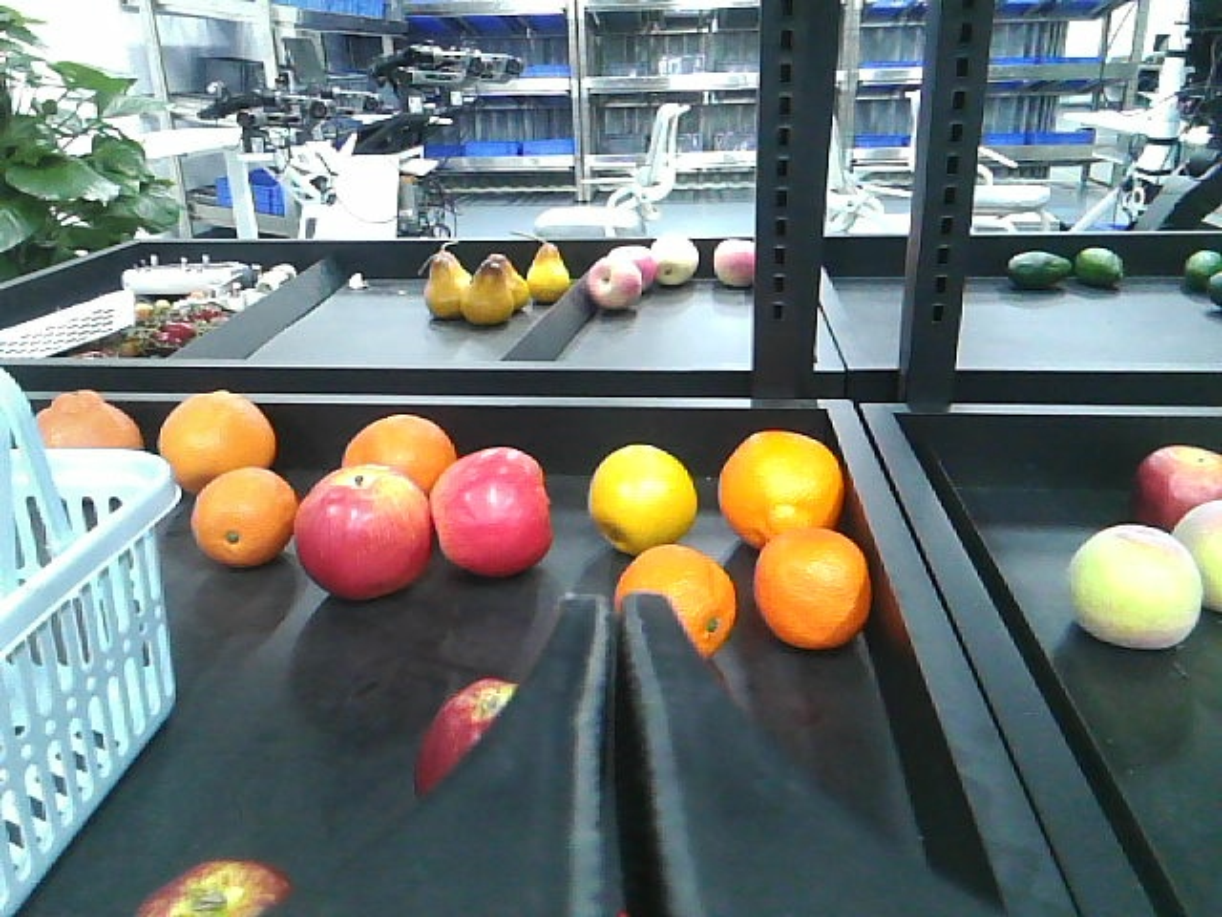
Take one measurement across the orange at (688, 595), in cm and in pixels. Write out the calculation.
Actual size ≈ 7.2 cm
Edge pixels: (630, 563), (733, 621)
Size in the image = √((733 − 630)² + (621 − 563)²) = 118 px
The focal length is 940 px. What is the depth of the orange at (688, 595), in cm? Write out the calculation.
Depth = focal length × actual size / size in the image = 940 × 7.2 / 118 = 57.4 cm
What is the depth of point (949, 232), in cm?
77.5
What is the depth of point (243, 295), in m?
1.420
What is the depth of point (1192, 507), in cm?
67.5
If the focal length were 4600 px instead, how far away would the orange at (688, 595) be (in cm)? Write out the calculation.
Depth = focal length × actual size / size in the image = 4600 × 7.2 / 118 = 280.7 cm
